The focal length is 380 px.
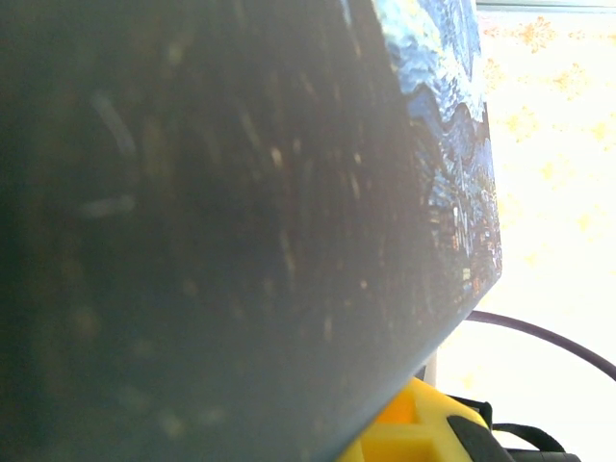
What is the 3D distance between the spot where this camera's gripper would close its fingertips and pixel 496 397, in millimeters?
632

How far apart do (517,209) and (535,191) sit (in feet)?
0.130

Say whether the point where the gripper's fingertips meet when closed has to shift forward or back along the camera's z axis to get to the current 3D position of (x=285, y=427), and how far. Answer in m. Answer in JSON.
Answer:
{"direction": "back", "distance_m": 0.043}

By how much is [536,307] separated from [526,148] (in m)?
0.253

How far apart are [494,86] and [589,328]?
1.339ft

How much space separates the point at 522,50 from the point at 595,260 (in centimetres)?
35.0

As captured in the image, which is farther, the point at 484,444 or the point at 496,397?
the point at 496,397

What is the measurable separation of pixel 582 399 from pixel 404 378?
0.685 m

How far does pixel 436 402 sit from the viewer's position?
0.218 feet

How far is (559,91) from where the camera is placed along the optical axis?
591 mm

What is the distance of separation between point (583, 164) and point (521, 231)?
0.138m

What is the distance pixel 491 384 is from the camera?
0.599m

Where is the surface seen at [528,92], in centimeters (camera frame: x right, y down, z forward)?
(36.2, -22.3, 60.1)

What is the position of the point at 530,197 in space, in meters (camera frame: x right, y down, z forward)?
(0.363, -0.054, 0.599)

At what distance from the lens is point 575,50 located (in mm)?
586

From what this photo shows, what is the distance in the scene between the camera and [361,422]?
0.063 metres

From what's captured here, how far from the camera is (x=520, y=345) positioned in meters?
0.595

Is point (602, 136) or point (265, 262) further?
point (602, 136)

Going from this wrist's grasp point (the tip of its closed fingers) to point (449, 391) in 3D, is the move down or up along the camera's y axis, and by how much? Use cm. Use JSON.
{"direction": "down", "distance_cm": 22.3}

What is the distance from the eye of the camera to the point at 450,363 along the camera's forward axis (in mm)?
610

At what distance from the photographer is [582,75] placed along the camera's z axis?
584mm

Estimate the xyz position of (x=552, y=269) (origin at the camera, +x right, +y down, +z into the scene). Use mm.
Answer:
(391, 60, 588)

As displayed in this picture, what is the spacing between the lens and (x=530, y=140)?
1.969ft

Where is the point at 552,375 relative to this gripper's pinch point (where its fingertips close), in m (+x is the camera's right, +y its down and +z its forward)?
(0.389, 0.190, 0.492)

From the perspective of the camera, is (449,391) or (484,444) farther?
(449,391)
